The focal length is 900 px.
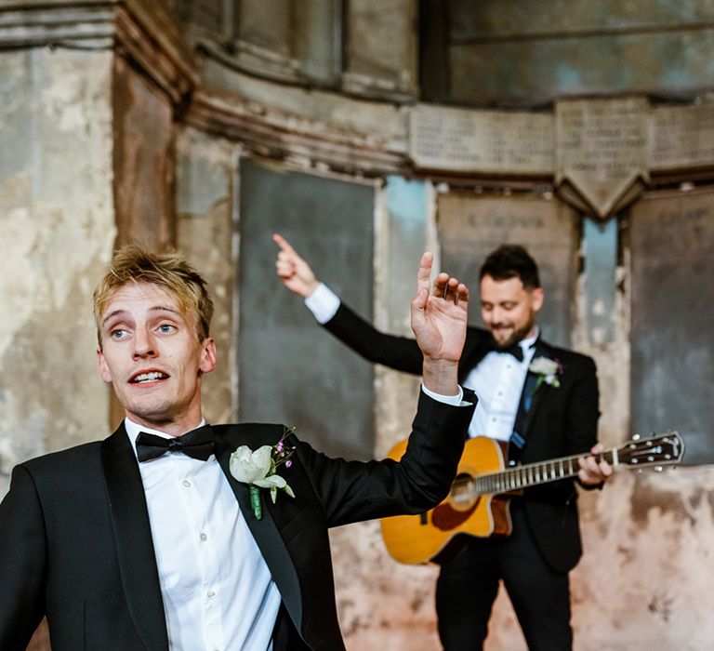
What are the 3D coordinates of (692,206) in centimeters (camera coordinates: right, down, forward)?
(190, -67, 512)

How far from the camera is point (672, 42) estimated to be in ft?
17.9

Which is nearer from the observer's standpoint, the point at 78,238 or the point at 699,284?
the point at 78,238

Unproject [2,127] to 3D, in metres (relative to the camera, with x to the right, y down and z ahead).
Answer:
(-1.35, -0.75, 3.44)

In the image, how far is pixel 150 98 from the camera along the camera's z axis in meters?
3.86

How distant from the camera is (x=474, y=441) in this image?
3154 mm

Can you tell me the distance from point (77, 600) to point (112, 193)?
2.11 metres

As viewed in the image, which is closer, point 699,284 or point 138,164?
point 138,164

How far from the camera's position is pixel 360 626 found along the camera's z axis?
464cm

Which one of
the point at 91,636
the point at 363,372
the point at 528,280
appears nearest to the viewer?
the point at 91,636

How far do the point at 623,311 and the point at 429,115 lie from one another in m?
1.58

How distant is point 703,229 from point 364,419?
2171 mm

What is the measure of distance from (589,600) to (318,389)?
1.80m

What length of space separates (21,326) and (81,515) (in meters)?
1.89

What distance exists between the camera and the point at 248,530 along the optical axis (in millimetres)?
1785

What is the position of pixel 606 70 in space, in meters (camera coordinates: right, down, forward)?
(1.52, -1.56, 5.51)

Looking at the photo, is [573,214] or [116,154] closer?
[116,154]

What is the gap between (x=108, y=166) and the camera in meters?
3.40

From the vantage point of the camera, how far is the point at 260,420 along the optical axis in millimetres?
4539

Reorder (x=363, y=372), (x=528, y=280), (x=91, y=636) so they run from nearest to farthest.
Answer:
(x=91, y=636) < (x=528, y=280) < (x=363, y=372)

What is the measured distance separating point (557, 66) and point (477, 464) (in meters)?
3.33

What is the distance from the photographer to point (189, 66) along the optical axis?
13.4 feet

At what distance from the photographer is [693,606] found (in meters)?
4.61
